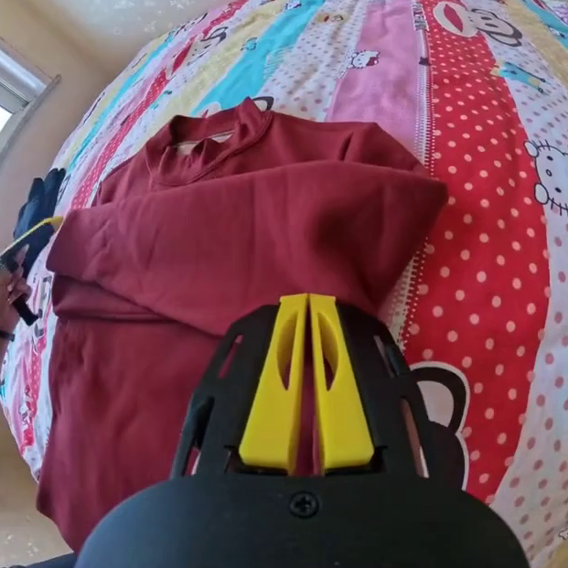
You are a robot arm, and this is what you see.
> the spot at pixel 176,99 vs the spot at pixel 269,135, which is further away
The spot at pixel 176,99.
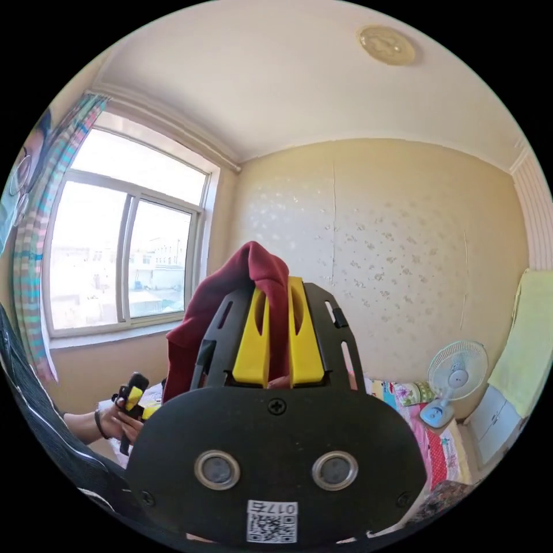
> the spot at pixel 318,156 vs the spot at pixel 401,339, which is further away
The spot at pixel 318,156.
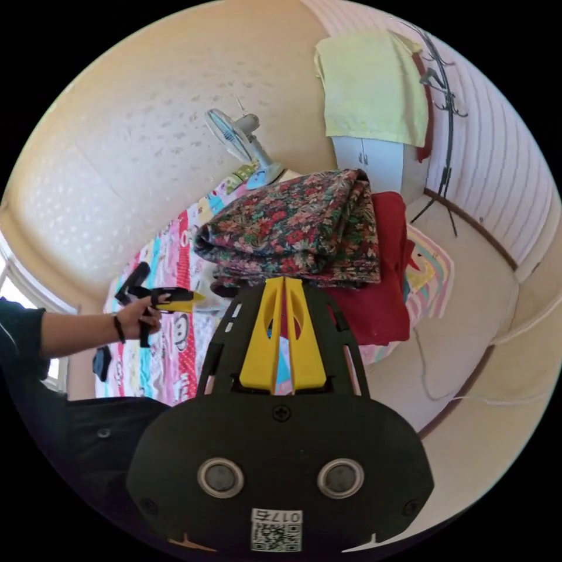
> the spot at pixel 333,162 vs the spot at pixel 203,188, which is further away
The spot at pixel 333,162.
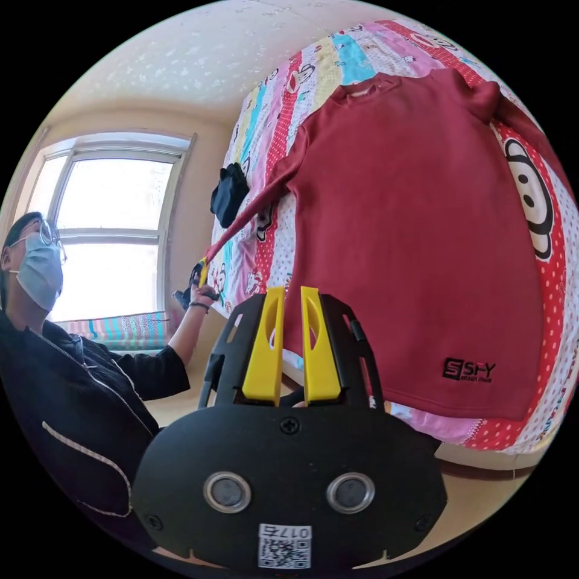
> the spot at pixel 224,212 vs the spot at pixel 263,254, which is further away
The spot at pixel 224,212.
